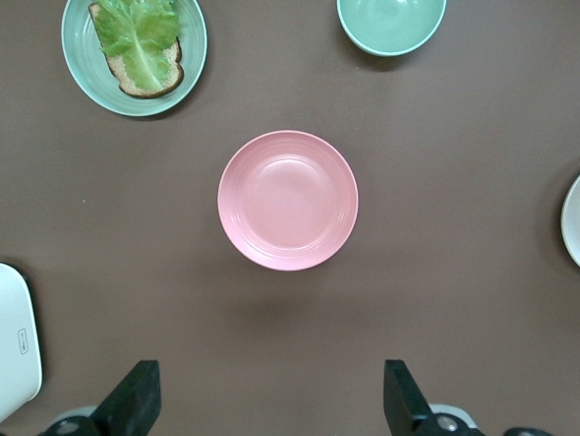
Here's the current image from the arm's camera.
Q: How far does point [372, 393] lie from the point of view of this shot in cm?
A: around 59.3 cm
Q: Please report the distance between the lens and the pink plate at pixel [287, 200]. (Unit: cm)
A: around 56.1 cm
Q: Tell me how far into the scene point [557, 275] sits, measured from the camera. (Unit: cm)
A: around 55.4 cm
